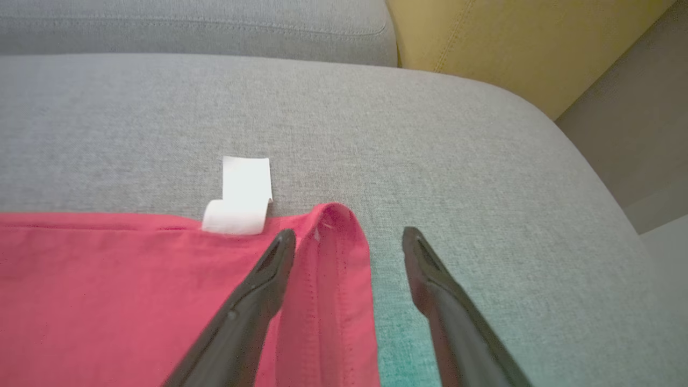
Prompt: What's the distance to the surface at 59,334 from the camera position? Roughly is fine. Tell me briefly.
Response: Around 93 millimetres.

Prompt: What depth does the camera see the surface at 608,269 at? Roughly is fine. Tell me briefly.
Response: Approximately 170 millimetres.

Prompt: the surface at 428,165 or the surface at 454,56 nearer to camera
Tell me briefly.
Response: The surface at 428,165 is nearer the lens.

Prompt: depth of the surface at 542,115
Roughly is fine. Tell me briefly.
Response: It's 277 millimetres away.

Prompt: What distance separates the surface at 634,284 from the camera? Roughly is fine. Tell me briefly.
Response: The depth is 169 millimetres.

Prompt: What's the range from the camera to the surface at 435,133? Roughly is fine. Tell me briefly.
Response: Somewhere near 203 millimetres.

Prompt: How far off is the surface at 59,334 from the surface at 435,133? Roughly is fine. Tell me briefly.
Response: Straight line: 234 millimetres.

